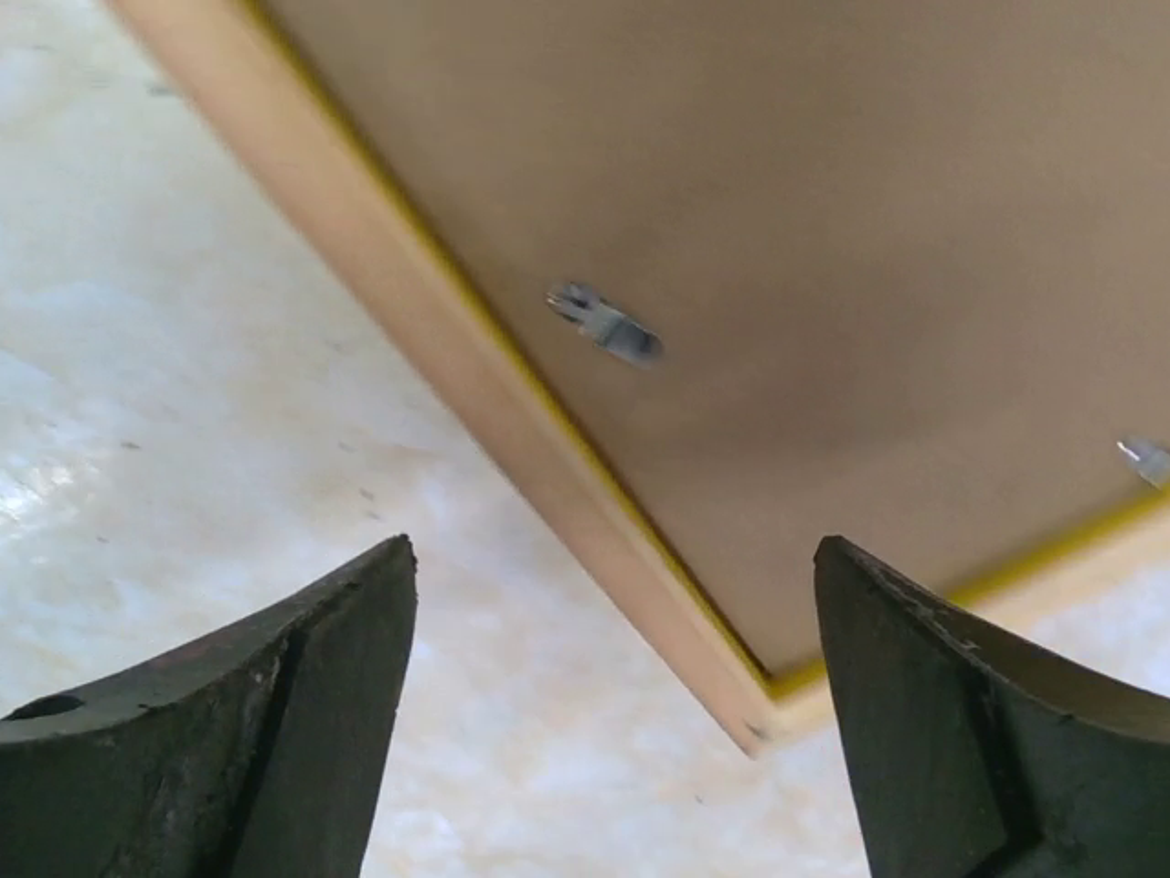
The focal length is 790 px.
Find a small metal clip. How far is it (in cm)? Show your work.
Position in the image: (606, 324)
Opposite edges: (555, 289), (656, 362)
Size in the image = √((656 - 555)² + (362 - 289)²) = 125 px
Real size ≈ 2.6 cm
Distance from the camera = focal length × real size / size in the image = 790 × 2.6 / 125 = 16.4 cm
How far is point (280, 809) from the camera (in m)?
0.09
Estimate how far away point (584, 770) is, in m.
0.23
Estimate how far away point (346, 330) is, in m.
0.16
